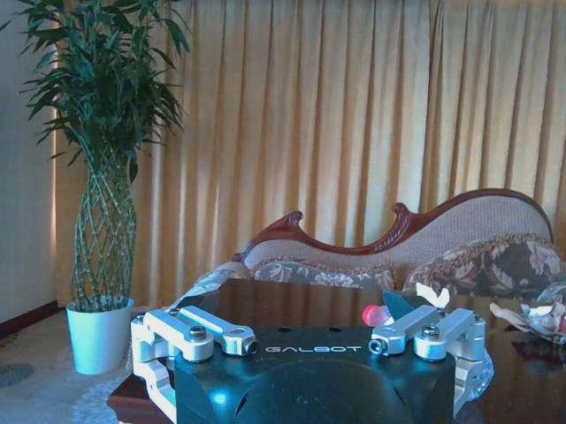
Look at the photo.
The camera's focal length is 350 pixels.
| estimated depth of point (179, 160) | 2.50 meters |
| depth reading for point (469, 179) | 2.40 meters |
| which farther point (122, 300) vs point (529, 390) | point (122, 300) |
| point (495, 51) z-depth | 2.33 meters |
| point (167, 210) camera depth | 2.52 meters |
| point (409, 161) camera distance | 2.36 meters |
